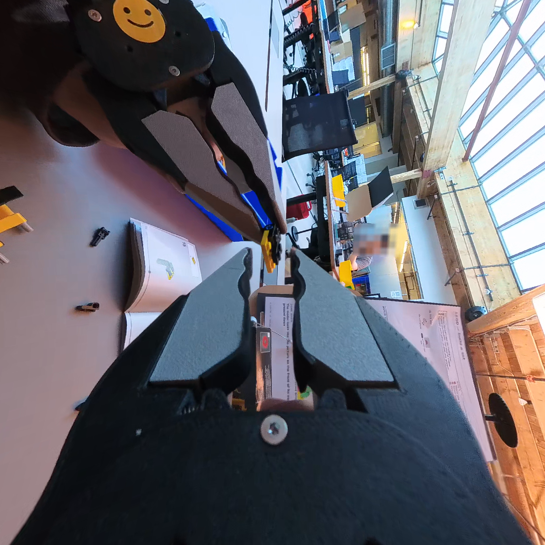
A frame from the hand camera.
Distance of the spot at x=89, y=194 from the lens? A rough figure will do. 0.25 metres
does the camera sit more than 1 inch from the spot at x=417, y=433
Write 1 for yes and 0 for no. 1
